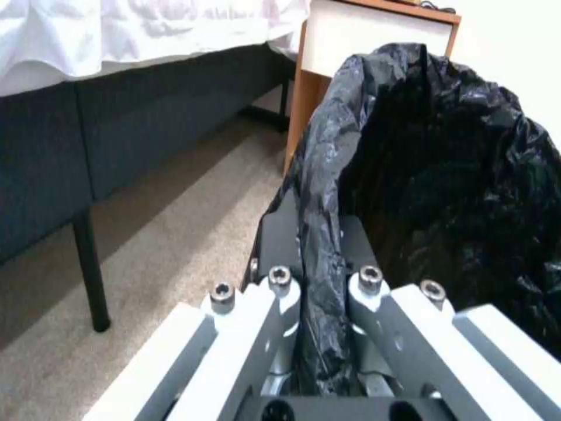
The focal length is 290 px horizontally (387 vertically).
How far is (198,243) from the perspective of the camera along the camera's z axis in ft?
2.225

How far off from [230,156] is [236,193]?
0.200 metres

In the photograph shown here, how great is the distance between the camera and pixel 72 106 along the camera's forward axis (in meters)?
0.334

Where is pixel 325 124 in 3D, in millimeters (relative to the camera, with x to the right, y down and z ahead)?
(20, -29, 129)

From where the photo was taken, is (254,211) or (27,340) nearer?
(27,340)

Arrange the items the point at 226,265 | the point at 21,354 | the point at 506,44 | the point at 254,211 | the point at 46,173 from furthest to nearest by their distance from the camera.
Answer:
the point at 506,44, the point at 254,211, the point at 226,265, the point at 21,354, the point at 46,173

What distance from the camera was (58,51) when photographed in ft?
0.826

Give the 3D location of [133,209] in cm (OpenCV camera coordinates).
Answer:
(-37.7, -0.1, 72.8)

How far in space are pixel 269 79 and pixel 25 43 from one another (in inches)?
28.94

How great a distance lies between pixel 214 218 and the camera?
0.754 metres

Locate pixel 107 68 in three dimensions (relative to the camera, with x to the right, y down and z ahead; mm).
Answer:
(-204, -125, 333)

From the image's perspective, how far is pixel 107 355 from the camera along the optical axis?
457 millimetres

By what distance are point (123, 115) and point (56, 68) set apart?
4.96 inches

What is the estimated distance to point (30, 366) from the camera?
427 mm

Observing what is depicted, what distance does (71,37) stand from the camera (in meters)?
0.253

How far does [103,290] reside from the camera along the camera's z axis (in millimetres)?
471

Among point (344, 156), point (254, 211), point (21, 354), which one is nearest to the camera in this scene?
point (344, 156)

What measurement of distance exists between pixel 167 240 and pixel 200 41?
1.169ft

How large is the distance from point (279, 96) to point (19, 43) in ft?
3.755

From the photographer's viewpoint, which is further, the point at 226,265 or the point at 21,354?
the point at 226,265

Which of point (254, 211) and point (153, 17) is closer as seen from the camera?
point (153, 17)

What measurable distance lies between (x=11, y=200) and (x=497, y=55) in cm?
130.4

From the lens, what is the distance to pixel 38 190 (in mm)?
321
